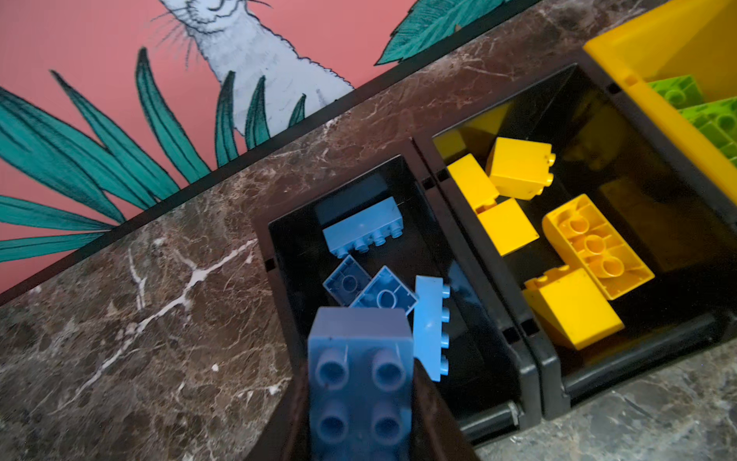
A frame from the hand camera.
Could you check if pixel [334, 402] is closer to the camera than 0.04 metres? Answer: nope
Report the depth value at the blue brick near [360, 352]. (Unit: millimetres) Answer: 81 millimetres
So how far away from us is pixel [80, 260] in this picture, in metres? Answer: 0.318 metres
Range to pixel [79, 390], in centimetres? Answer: 25.5 centimetres
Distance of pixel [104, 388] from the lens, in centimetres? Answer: 25.1 centimetres
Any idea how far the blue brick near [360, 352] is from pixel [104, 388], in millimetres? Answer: 326 millimetres
